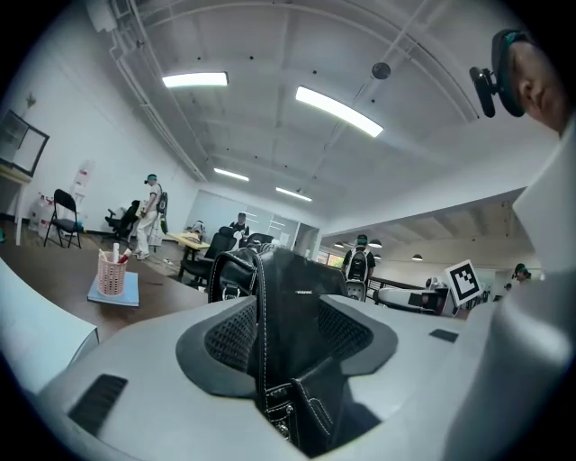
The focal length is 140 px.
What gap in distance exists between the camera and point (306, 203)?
5.733 metres

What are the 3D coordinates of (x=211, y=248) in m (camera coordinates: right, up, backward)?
(-1.282, -0.307, -2.071)

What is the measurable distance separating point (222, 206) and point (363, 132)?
16.427 ft

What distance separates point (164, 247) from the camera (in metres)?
3.117

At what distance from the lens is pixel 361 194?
12.329ft

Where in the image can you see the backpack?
[297,305]

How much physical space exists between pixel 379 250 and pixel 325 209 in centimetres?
507.8

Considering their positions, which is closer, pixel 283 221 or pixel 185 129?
pixel 185 129

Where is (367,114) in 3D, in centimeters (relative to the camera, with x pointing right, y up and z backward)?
(144.8, 212.4, -185.3)

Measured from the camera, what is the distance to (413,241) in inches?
226.04

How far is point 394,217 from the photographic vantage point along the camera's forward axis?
2.317 metres

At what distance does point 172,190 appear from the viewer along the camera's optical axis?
3424 millimetres

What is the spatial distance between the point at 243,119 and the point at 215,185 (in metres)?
3.035

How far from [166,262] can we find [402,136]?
538.1 cm

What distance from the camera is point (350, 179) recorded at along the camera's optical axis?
4.063 m

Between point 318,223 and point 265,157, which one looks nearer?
point 265,157

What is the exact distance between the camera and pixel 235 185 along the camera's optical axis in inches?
204.09

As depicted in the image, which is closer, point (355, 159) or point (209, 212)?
point (355, 159)
